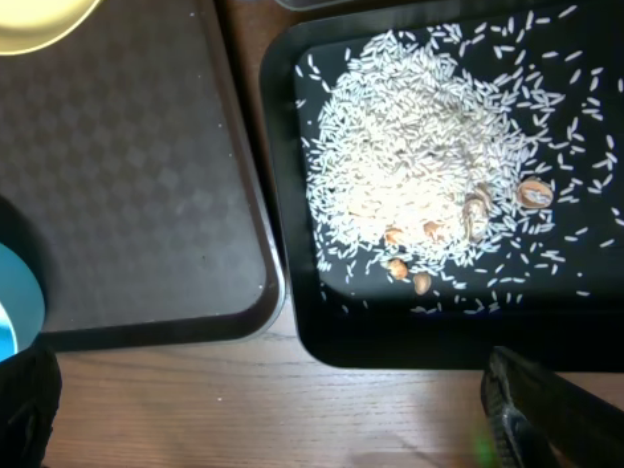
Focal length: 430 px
remaining fingertip advance to the black tray at (x=615, y=330): 123 millimetres
the black tray at (x=615, y=330) side relative to gripper (left/right): Right
